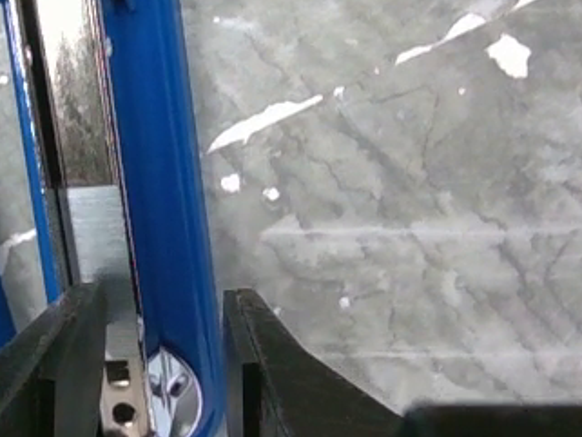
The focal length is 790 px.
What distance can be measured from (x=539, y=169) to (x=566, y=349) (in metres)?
0.041

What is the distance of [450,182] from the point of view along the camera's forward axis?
0.542 feet

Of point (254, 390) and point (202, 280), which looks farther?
point (202, 280)

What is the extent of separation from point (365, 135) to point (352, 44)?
0.018 metres

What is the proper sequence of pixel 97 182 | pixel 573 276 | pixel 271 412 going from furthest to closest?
pixel 573 276, pixel 97 182, pixel 271 412

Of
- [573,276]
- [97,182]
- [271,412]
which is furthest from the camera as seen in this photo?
[573,276]

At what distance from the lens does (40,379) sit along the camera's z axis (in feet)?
0.308

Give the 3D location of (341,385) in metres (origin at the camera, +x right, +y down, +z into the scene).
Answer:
(0.006, 0.020, 0.096)

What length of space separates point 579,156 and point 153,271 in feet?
0.289

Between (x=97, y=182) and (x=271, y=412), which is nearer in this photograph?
(x=271, y=412)

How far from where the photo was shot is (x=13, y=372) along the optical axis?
0.095 m

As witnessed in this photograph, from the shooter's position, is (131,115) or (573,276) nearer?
(131,115)

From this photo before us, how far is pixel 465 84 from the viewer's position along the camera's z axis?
0.159 meters

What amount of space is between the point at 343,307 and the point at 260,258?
21 millimetres

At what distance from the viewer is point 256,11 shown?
0.154m

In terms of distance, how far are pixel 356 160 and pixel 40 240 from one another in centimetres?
6.6

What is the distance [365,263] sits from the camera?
0.559 ft

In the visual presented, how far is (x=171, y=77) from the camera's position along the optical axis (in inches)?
5.82

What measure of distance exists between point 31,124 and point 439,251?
0.087 m

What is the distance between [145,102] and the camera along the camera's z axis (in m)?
0.148

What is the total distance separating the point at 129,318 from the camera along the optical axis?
0.155 m

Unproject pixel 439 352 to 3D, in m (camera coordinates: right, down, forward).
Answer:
(0.032, 0.029, 0.177)

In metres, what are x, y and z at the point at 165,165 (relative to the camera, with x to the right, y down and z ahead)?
(-0.025, -0.010, 0.152)
